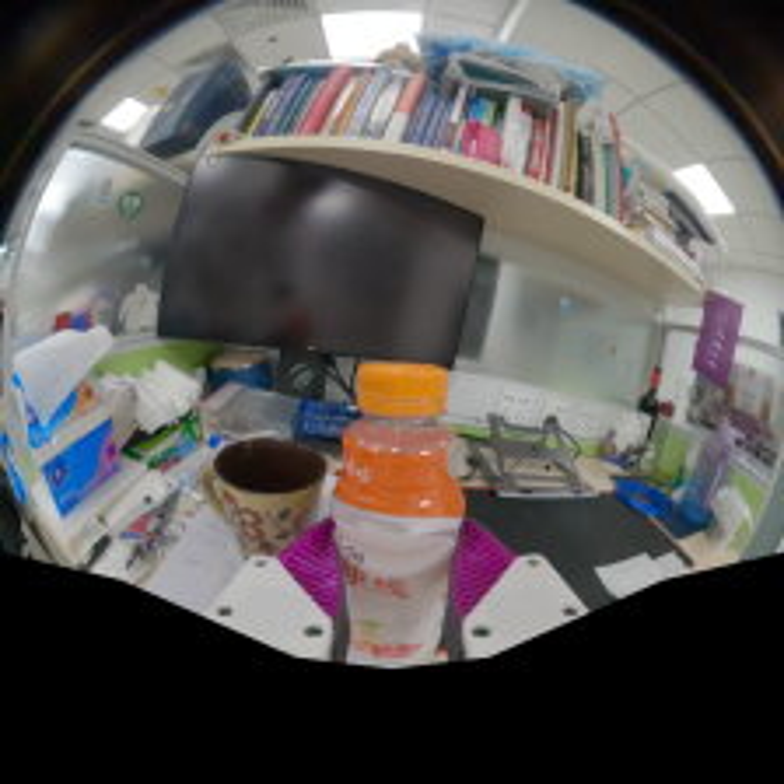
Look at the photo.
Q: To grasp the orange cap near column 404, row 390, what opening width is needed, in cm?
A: 1.7 cm
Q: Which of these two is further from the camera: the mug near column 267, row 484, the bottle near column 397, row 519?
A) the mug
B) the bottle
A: A)
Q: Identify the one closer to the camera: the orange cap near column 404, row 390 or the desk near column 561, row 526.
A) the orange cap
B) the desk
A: A)
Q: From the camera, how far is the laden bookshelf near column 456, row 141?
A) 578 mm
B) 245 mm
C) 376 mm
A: C)
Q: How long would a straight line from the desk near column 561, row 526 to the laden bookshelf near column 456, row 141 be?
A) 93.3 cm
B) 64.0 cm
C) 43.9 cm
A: B)
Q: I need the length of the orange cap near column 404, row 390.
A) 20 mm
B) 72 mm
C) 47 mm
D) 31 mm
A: D)
